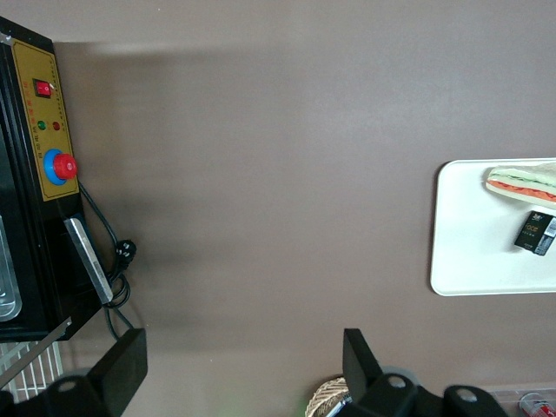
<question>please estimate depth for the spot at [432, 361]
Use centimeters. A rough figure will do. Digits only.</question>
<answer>68</answer>
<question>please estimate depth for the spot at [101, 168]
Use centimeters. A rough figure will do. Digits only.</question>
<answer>59</answer>
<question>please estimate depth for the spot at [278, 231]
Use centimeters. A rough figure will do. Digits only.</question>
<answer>62</answer>
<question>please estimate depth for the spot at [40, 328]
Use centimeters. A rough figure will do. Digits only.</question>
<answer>49</answer>
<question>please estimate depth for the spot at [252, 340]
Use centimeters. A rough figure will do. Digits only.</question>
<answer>66</answer>
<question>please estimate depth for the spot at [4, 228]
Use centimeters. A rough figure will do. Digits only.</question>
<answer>43</answer>
